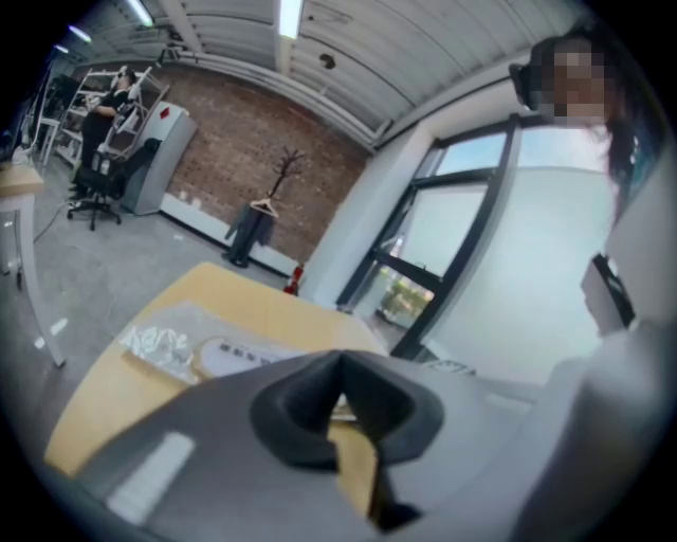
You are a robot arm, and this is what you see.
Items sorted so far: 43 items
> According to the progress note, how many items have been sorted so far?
A total of 43 items have been sorted so far.
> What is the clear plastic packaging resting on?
The clear plastic packaging is resting on the light wooden table.
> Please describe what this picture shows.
A wide-angle view from behind a dark gripper shows an indoor workspace with a brick wall, large windows, furniture and two people.
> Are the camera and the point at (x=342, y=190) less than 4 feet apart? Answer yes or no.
No
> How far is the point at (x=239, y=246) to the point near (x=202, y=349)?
7.2 feet
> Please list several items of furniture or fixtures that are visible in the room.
Table, office chair, coat rack, shelving, ceiling lights.
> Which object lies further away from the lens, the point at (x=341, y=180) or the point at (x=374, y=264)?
The point at (x=341, y=180)
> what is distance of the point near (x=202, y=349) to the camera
0.5 feet
